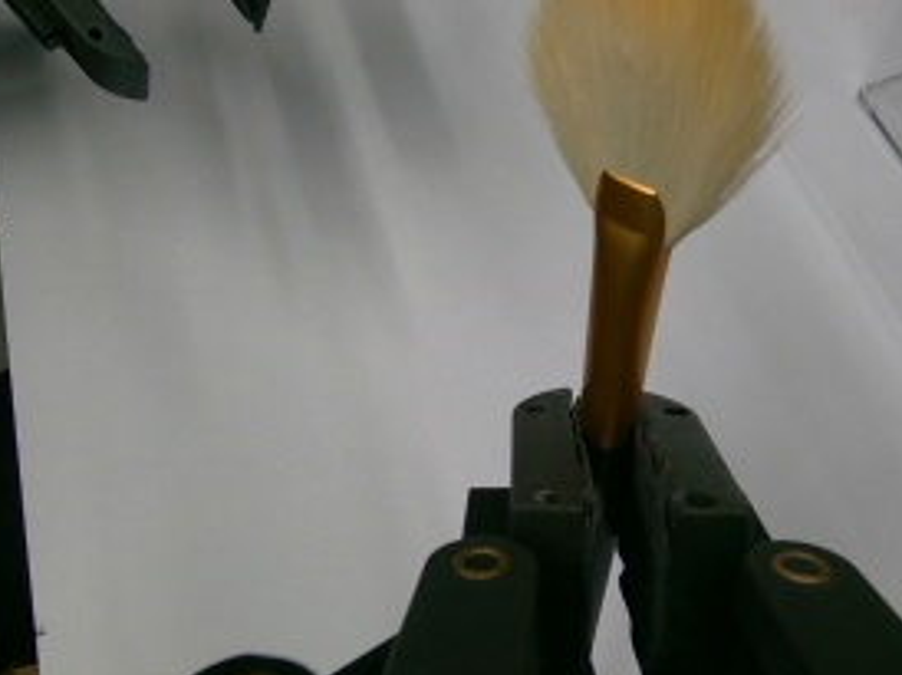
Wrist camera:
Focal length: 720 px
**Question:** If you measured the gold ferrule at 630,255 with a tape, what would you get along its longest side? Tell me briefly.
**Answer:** It's about 1.3 inches long.

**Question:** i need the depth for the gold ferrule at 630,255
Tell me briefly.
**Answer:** Maybe 3.2 inches.

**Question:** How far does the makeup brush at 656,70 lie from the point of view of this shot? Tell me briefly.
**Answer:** Maybe 3.1 inches.

